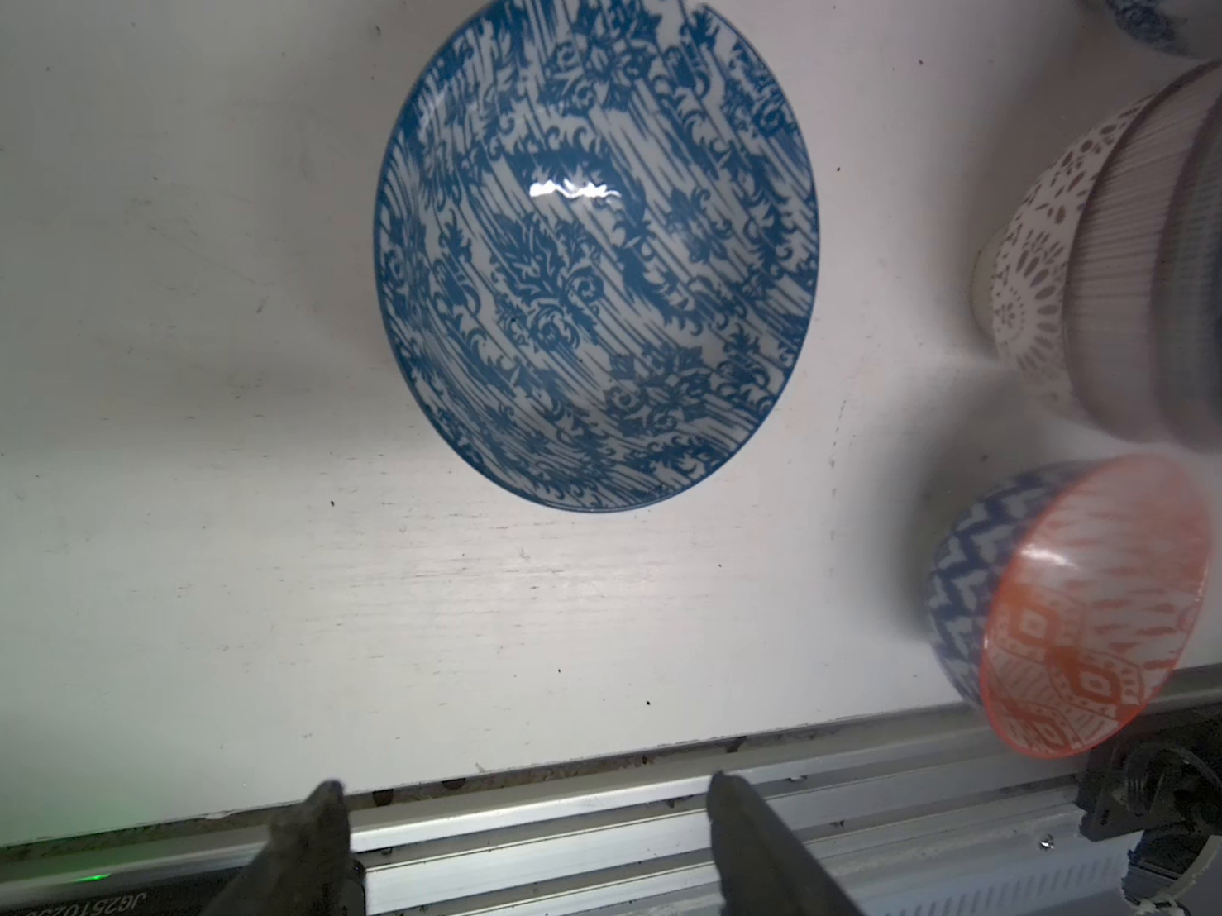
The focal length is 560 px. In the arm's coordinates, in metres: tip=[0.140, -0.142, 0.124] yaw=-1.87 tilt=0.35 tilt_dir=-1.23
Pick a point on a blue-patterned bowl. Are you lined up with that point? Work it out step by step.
Blue-patterned bowl: at (594, 248)
Where the gripper would land: (447, 554)
Error right in the picture ≈ 0.052 m
Error up in the picture ≈ 0.098 m
Picture right, in the arm's axes = (cos(yaw), sin(yaw)) = (cos(-1.87), sin(-1.87)) = (-0.295, -0.956)
Picture up, in the arm's axes = (-sin(yaw), cos(yaw)) = (0.956, -0.295)
Move = error right × picture right + error up × picture up = 0.052 × (-0.295, -0.956) + 0.098 × (0.956, -0.295) = (0.078, -0.079) m
Target = tip + move = (0.140, -0.142) + (0.078, -0.079) = (0.218, -0.221) m
Length of the move = √(0.078² + (-0.079)²) = 0.111 m
Lined up (within 0.02 m)? 0.111 ≥ 0.02, so no
